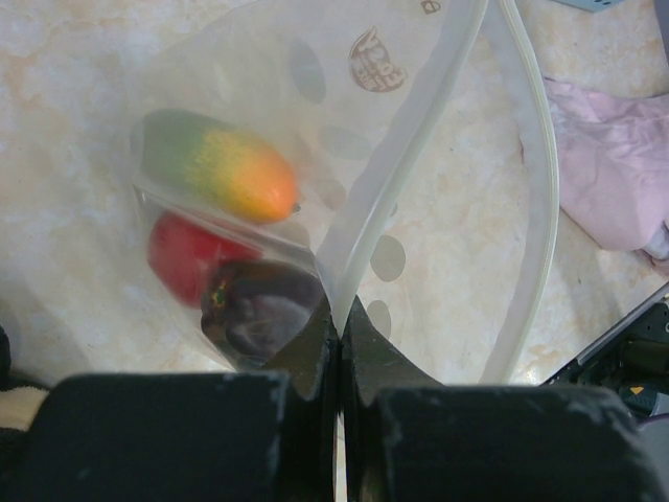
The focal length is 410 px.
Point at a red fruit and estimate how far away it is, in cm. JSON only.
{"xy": [184, 253], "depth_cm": 25.9}
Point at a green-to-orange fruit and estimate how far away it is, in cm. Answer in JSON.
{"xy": [195, 154], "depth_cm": 25.3}
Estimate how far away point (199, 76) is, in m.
0.33
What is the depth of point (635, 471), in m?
0.03
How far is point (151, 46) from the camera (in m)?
0.32
